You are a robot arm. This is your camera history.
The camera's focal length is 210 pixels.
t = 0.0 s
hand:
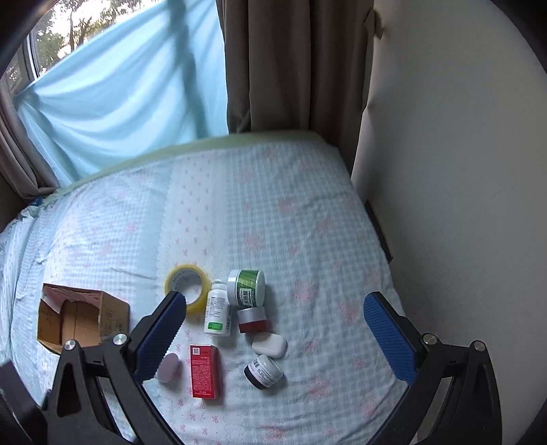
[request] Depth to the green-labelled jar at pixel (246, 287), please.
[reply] 33.6 cm.
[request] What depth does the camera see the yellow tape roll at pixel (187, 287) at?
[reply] 40.4 cm.
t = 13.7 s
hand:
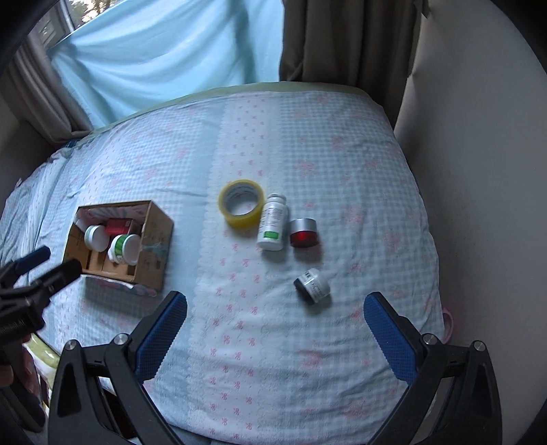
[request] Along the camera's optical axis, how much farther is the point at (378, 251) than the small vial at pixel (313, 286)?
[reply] 5.1 cm.
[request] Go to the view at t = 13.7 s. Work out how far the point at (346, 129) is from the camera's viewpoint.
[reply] 49.5 cm.
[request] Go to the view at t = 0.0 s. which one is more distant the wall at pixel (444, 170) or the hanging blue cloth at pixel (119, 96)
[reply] The hanging blue cloth.
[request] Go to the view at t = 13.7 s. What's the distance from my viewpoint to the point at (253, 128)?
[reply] 52.2 cm.
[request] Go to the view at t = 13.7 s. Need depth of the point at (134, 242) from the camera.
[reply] 38.6 cm.
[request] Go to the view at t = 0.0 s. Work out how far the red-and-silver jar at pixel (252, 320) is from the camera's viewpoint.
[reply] 32.6 cm.
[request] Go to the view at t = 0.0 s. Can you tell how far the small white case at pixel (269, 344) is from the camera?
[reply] 33.0 cm.
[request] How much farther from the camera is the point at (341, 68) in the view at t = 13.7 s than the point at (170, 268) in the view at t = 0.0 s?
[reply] 13.7 cm.
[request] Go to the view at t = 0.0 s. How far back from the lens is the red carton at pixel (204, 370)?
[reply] 28.8 cm.
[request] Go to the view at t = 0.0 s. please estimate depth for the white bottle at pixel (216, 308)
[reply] 34.0 cm.
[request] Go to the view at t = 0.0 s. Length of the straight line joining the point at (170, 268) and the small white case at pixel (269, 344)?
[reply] 26.8 cm.
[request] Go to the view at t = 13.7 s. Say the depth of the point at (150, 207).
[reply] 35.0 cm.
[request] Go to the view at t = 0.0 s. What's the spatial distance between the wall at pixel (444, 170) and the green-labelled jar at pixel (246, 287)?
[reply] 47.7 cm.
